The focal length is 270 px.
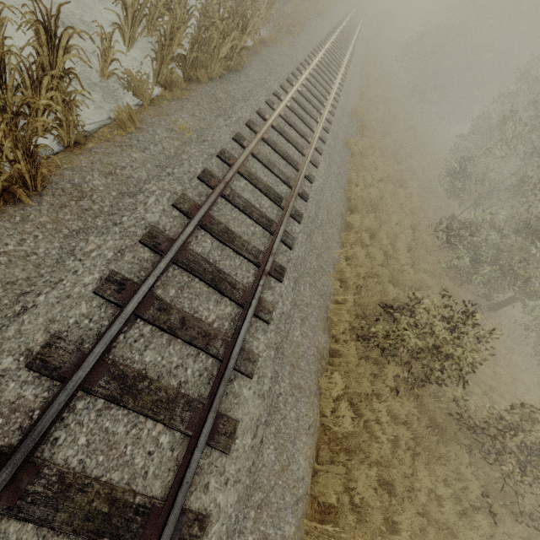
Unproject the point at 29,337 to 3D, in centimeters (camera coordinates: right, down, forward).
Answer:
(-256, 71, 287)

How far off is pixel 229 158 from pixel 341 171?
5.49 meters

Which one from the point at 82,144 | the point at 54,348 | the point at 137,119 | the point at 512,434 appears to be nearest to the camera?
the point at 54,348

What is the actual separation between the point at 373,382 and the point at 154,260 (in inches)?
225

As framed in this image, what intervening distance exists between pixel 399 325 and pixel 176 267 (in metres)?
5.05

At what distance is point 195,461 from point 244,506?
1.07m

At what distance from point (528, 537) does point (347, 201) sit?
35.7 feet

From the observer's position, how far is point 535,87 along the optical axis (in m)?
16.5

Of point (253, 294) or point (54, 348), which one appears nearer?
point (54, 348)

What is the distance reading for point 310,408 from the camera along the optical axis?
4.77 metres

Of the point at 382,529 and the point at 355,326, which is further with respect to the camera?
the point at 355,326

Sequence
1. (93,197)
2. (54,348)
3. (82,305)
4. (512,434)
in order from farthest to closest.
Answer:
(512,434), (93,197), (82,305), (54,348)

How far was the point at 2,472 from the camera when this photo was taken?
2.22 metres

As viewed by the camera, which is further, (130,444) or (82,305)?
(82,305)

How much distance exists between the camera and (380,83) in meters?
23.1

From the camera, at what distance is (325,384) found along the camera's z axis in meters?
5.13

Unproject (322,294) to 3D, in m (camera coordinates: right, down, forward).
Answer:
(1.23, 0.56, 6.31)

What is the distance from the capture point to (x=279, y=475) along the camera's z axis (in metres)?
3.90

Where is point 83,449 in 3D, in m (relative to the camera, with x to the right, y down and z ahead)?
(-1.88, 1.81, 2.73)

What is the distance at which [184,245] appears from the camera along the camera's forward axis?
4422mm

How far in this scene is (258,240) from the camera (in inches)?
220

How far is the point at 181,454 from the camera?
10.5ft

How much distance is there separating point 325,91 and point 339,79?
2.63 metres
